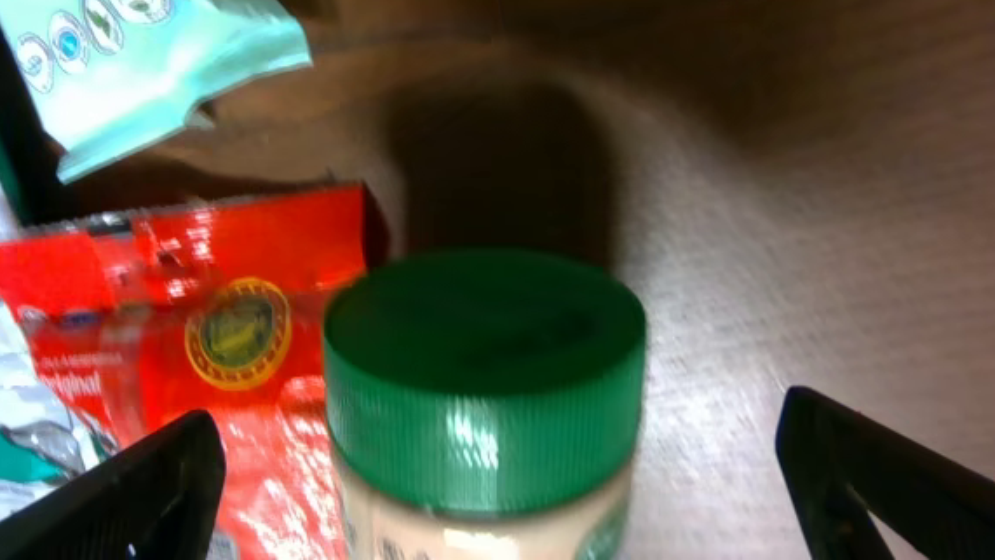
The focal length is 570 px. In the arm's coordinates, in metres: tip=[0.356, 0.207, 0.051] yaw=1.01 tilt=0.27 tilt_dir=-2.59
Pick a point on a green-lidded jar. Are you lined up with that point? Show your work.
Green-lidded jar: pixel (483, 367)
Spot straight below the gripper: (485, 451)
Error right in the picture ≈ -0.001 m
Error up in the picture ≈ 0.013 m
Picture right, in the arm's axes = (cos(yaw), sin(yaw)) = (cos(1.01), sin(1.01)) = (0.532, 0.847)
Picture up, in the arm's axes = (-sin(yaw), cos(yaw)) = (-0.847, 0.532)
Move = error right × picture right + error up × picture up = -0.001 × (0.532, 0.847) + 0.013 × (-0.847, 0.532) = (-0.012, 0.006) m
Goal = tip + move = (0.356, 0.207) + (-0.012, 0.006) = (0.344, 0.213) m
Length of the move = √((-0.012)² + 0.006²) = 0.013 m
Lined up (within 0.02 m)? 0.013 < 0.02, so yes
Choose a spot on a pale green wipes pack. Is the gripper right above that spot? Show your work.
Pale green wipes pack: pixel (126, 20)
Spot straight below the gripper: (485, 451)
Error right in the picture ≈ -0.084 m
Error up in the picture ≈ 0.070 m
Picture right, in the arm's axes = (cos(yaw), sin(yaw)) = (cos(1.01), sin(1.01)) = (0.532, 0.847)
Picture up, in the arm's axes = (-sin(yaw), cos(yaw)) = (-0.847, 0.532)
Move = error right × picture right + error up × picture up = -0.084 × (0.532, 0.847) + 0.070 × (-0.847, 0.532) = (-0.104, -0.034) m
Goal = tip + move = (0.356, 0.207) + (-0.104, -0.034) = (0.252, 0.173) m
Length of the move = √((-0.104)² + (-0.034)²) = 0.109 m
Lined up (within 0.02 m)? 0.109 ≥ 0.02, so no
